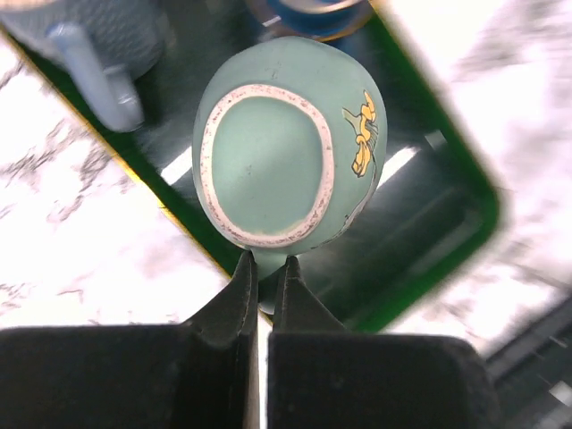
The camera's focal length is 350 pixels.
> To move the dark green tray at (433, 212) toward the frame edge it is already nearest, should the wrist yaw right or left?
left
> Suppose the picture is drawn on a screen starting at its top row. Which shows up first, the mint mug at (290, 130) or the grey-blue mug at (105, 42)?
the grey-blue mug
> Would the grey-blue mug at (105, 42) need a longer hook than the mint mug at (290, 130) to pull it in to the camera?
yes
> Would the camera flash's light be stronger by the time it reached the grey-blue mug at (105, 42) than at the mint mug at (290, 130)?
no
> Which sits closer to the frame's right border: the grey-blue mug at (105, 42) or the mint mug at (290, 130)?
the mint mug
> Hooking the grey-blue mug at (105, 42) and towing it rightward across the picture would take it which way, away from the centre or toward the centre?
toward the centre
